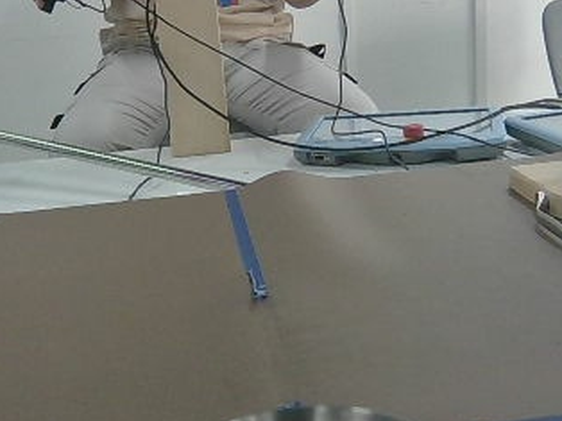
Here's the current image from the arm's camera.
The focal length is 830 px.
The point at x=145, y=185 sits 114.5 centimeters from the camera.
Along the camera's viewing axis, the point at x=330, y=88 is 154.7 centimeters out.
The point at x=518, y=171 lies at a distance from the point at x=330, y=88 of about 93.6 centimeters.
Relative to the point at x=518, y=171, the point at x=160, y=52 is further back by 62.6 centimeters.
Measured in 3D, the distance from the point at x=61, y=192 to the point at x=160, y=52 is 27.2 centimeters.
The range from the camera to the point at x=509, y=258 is 51.5 centimeters.
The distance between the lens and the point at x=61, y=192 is 115.0 centimeters.
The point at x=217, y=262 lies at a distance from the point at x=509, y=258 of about 18.3 centimeters.
